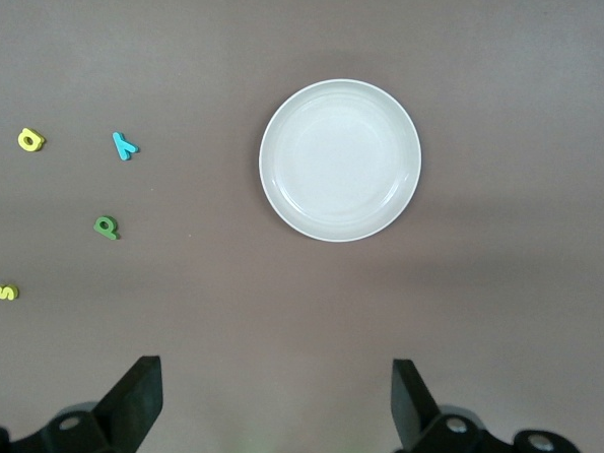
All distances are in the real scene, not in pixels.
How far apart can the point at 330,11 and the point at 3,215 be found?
500 millimetres

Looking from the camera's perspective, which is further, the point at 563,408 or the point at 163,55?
the point at 563,408

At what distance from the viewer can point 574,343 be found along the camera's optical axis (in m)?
0.570

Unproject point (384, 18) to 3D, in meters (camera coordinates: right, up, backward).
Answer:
(0.097, 0.245, -0.458)

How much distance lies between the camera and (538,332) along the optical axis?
1.857ft

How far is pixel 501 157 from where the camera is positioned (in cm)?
49.9

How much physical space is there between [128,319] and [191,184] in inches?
8.82

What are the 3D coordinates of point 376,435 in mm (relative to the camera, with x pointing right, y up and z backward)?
(118, -332, -620)

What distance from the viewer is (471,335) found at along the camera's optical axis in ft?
1.863

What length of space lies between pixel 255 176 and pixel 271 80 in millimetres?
119

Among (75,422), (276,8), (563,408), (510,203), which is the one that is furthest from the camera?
(563,408)

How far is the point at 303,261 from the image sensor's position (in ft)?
1.776

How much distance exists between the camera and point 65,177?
512 mm

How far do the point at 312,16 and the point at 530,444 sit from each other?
47.3 cm

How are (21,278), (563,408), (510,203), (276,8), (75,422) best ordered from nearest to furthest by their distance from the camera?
1. (75,422)
2. (276,8)
3. (510,203)
4. (21,278)
5. (563,408)

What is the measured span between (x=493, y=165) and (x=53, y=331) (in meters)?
0.659

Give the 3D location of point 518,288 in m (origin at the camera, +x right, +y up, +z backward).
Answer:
(0.305, -0.088, -0.548)

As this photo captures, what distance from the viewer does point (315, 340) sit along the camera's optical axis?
0.574m

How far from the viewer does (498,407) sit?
60.2 cm

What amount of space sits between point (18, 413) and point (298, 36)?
69.6 cm

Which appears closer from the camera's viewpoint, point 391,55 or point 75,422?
point 75,422

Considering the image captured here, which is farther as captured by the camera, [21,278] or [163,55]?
[21,278]

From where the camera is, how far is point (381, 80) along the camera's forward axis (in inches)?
18.76
